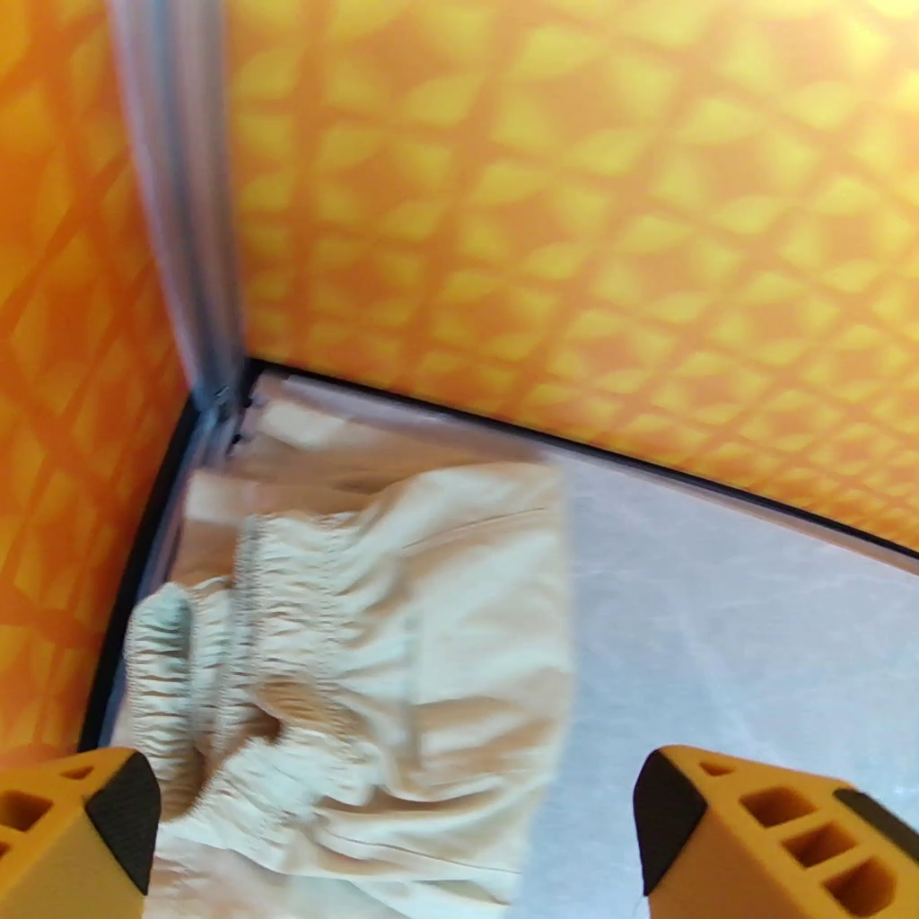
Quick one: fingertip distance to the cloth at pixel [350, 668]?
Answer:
230 mm.
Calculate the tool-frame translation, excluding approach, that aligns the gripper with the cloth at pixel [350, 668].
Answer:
Left: 3 mm, then down: 153 mm.
